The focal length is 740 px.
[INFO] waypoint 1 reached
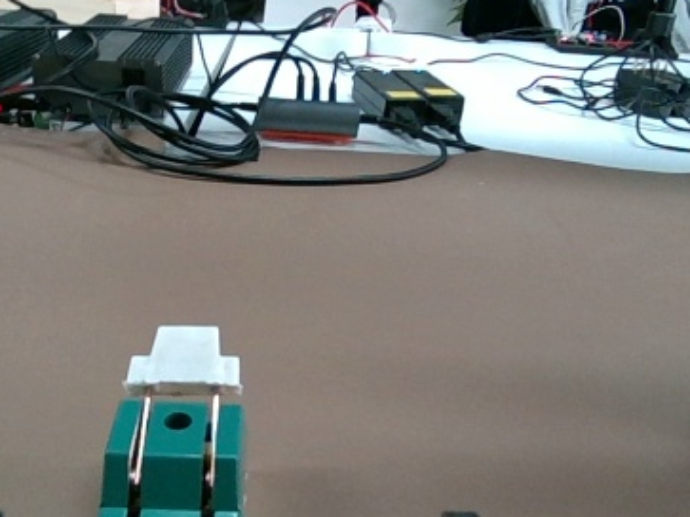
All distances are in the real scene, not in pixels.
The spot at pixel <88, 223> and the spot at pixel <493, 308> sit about 257 millimetres from each other.
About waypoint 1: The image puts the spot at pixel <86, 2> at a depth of 1048 millimetres.
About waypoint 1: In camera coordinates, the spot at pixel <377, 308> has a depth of 404 millimetres.
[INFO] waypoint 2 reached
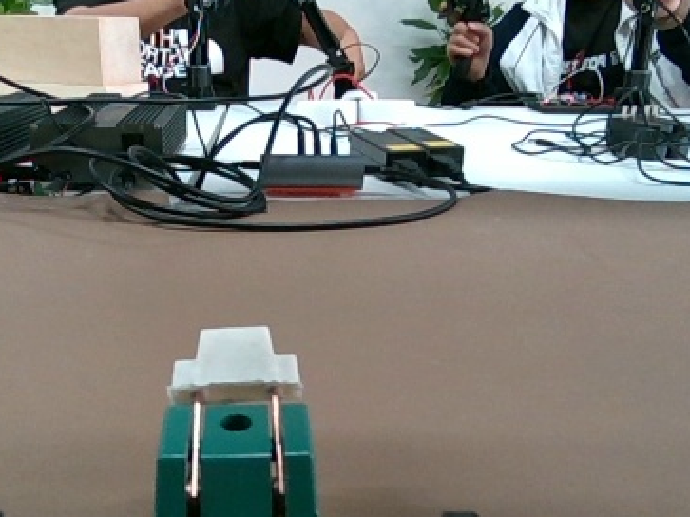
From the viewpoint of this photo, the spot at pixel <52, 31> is 1051 millimetres away.
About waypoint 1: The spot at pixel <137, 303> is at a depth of 384 millimetres.
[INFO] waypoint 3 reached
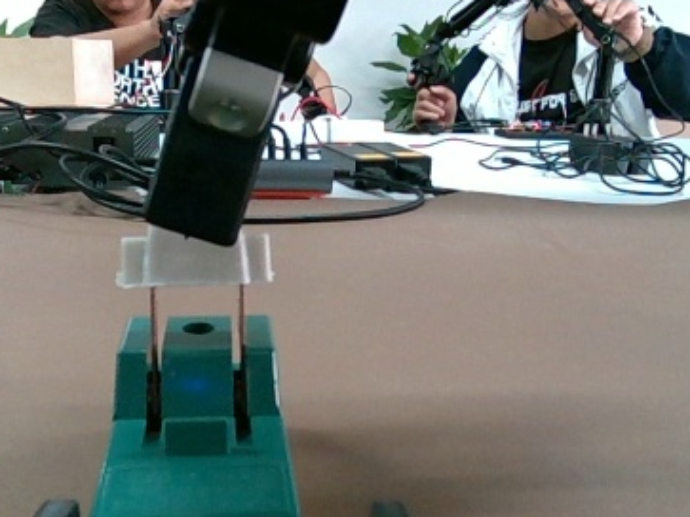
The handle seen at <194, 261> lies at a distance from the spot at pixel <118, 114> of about 646 millimetres.
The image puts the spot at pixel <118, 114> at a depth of 766 millimetres.
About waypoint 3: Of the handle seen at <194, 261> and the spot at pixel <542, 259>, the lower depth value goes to the handle seen at <194, 261>.
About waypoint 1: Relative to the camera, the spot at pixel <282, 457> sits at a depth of 290 millimetres.
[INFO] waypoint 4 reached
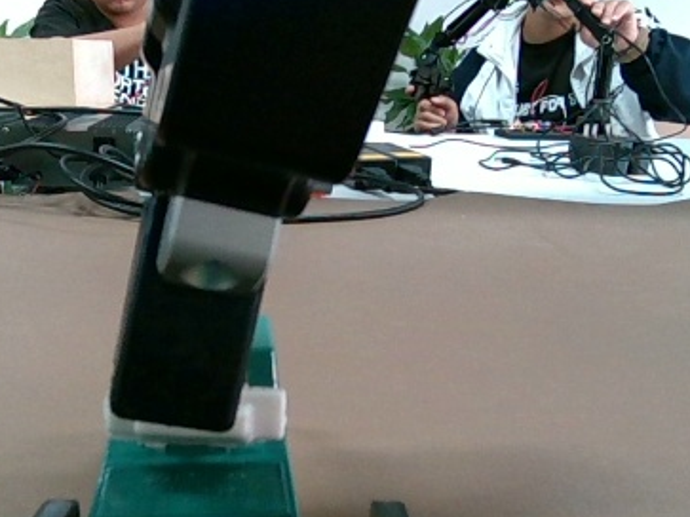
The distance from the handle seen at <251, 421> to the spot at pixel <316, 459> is 68 millimetres.
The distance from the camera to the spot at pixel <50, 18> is 1574 millimetres.
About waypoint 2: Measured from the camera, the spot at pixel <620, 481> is 266 millimetres away.
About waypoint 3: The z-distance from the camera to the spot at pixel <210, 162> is 152 millimetres.
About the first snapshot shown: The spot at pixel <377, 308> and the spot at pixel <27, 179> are 287 millimetres apart.
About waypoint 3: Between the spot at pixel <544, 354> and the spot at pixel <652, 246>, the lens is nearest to the spot at pixel <544, 354>.
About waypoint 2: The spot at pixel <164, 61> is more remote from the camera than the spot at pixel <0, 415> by 1372 millimetres.
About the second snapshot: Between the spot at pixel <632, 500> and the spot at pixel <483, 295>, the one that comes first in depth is the spot at pixel <632, 500>.
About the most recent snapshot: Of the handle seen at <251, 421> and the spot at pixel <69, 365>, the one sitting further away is the spot at pixel <69, 365>.
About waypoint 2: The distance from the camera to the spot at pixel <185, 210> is 548 millimetres.
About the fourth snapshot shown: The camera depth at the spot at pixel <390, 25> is 117 millimetres.
